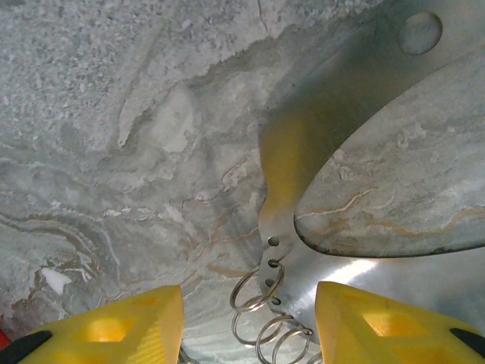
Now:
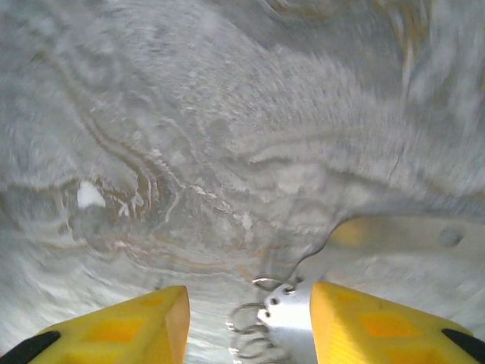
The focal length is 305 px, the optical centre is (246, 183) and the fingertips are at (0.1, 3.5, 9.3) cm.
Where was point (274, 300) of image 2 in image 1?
[269, 283]
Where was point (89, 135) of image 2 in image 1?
[9, 227]
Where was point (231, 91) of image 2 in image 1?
[41, 86]
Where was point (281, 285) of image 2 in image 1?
[262, 260]
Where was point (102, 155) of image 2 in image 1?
[30, 238]
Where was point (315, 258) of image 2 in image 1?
[267, 205]
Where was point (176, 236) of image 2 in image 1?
[137, 271]
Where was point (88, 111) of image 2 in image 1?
out of view
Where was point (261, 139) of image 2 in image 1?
[107, 112]
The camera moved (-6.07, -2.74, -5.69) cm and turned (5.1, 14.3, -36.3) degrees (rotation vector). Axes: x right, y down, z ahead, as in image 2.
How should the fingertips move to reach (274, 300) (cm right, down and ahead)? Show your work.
In image 1: (269, 283)
Lens distortion: small
Corrected for the turn = (269, 283) rotated by (-5.1, -14.3, 36.3) degrees = (119, 286)
Parallax in x = 119 − 274 = -155 px
Pixels from centre = 119 − 246 = -127 px
Depth = (focal length × move right − pixels from centre × move ahead) / parallax = (305 × (-6.07) − (-127) × (-5.69)) / (-155) = (-1851.35 − 722.63) / (-155) = -2573.98 / (-155) = 16.6 cm
Right of the camera = (x − centre x) × depth / focal length = (274 − 246) × 16.6 / 305 = 1.5 cm
Down from the camera = (y − centre y) × depth / focal length = (300 − 183) × 16.6 / 305 = 6.4 cm
Offset = (right, down, depth) − fingertips = (1.5, 6.4, 16.6) − (0.1, 3.5, 9.3) = (1.4, 2.9, 7.3) cm
Between the fingers? no
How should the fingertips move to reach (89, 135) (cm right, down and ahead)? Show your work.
In image 1: (9, 227)
Lens distortion: small
Corrected for the turn = (9, 227) rotated by (-5.1, -14.3, 36.3) degrees = (-121, 51)
Parallax in x = -121 − 89 = -210 px
Pixels from centre = -121 − 246 = -367 px
Depth = (focal length × move right − pixels from centre × move ahead) / parallax = (305 × (-6.07) − (-367) × (-5.69)) / (-210) = (-1851.35 − 2088.23) / (-210) = -3939.58 / (-210) = 18.8 cm
Right of the camera = (x − centre x) × depth / focal length = (89 − 246) × 18.8 / 305 = -9.7 cm
Down from the camera = (y − centre y) × depth / focal length = (135 − 183) × 18.8 / 305 = -3.0 cm
Offset = (right, down, depth) − fingertips = (-9.7, -3.0, 18.8) − (0.1, 3.5, 9.3) = (-9.8, -6.5, 9.5) cm
Between the fingers? no
